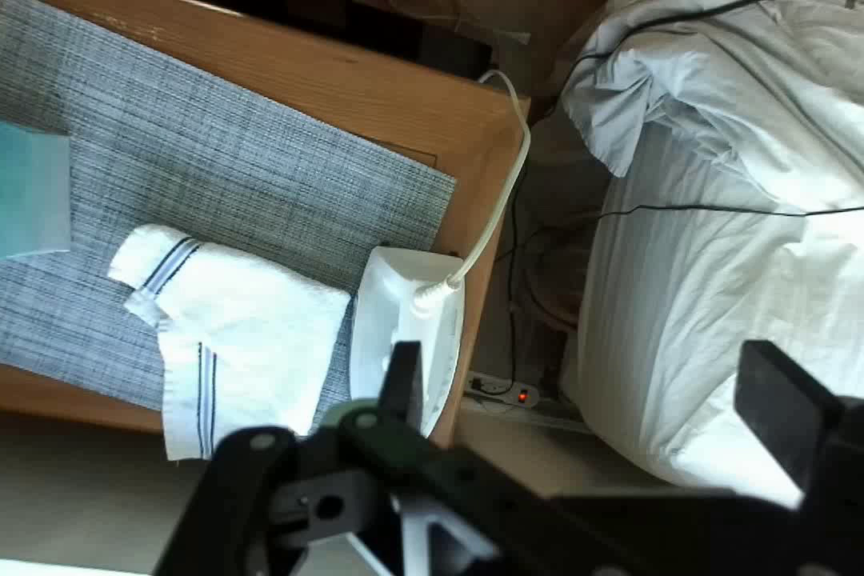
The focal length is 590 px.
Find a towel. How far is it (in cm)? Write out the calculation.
Location: (245, 318)
Edge pixels: (175, 459), (239, 250)
Size in the image = √((239 − 175)² + (459 − 250)²) = 219 px
Real size ≈ 22.7 cm
Depth = focal length × real size / size in the image = 590 × 22.7 / 219 = 61.2 cm
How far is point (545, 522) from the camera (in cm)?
8.0
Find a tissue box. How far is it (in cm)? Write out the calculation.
Location: (10, 157)
Edge pixels: (12, 124), (12, 255)
Size in the image = 255 − 124 = 131 px
Real size ≈ 10.3 cm
Depth = focal length × real size / size in the image = 590 × 10.3 / 131 = 46.4 cm
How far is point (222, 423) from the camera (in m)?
0.600
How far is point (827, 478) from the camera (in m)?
0.091
